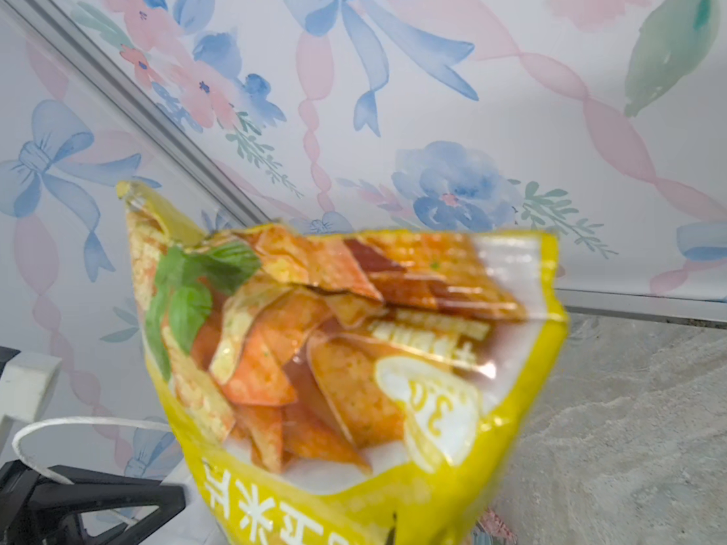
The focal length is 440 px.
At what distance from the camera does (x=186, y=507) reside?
0.32m

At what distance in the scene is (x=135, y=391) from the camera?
0.68 meters

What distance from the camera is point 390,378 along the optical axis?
0.08m

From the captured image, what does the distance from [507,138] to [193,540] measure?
1.308 feet

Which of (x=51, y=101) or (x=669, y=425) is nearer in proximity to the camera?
(x=669, y=425)

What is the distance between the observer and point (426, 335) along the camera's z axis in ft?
0.26

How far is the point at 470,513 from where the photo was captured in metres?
0.07

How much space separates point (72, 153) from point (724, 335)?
778 mm

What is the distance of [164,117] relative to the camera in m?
0.68

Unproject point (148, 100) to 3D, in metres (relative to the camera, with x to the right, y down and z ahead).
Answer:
(-0.286, -0.218, 0.667)

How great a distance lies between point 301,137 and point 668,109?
15.61 inches

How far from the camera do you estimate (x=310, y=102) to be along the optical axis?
51.0 cm

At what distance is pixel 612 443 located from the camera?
0.39 meters

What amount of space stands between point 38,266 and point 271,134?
0.32 meters

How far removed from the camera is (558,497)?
38.8cm

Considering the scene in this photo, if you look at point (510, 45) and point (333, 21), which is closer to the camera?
point (510, 45)

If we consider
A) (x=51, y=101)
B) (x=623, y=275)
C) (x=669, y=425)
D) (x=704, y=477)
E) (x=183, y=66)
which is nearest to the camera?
(x=704, y=477)

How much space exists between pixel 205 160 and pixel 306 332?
0.69 meters

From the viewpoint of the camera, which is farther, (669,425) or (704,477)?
(669,425)

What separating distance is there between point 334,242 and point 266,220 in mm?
713

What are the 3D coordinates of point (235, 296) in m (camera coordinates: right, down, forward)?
(-0.029, 0.006, 0.107)

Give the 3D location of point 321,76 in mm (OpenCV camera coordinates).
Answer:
(-38, -185, 471)

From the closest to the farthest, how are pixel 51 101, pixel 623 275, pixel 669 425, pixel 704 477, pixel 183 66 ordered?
pixel 704 477, pixel 669 425, pixel 623 275, pixel 183 66, pixel 51 101
